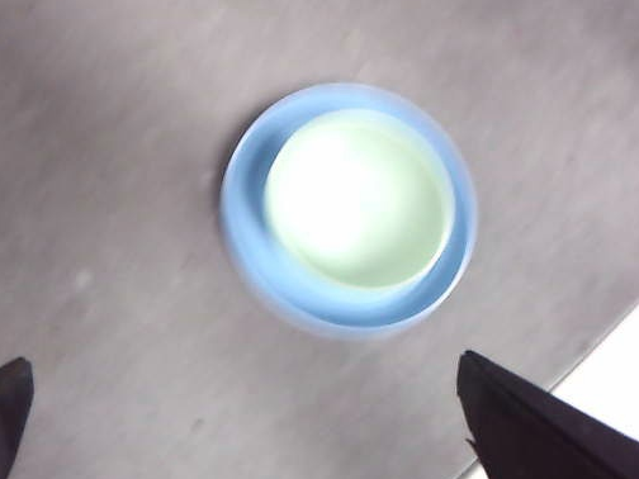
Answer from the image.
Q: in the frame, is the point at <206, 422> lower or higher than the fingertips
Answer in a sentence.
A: In the frame, the point at <206, 422> appears lower than the fingertips.
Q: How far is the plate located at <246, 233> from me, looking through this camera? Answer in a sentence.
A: The depth of the plate located at <246, 233> is 44.8 cm.
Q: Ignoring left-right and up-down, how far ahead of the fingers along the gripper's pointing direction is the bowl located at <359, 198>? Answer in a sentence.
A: Looking down the gripper's axis, the fingertips are behind the bowl located at <359, 198> by 34.4 cm.
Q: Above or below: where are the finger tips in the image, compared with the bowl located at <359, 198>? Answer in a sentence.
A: In the image, the finger tips are below the bowl located at <359, 198>.
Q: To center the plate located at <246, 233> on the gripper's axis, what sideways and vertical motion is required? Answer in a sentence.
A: To line the gripper up with the plate located at <246, 233> in its own frame, it should move 0.2 cm to the left and 8.7 cm down.
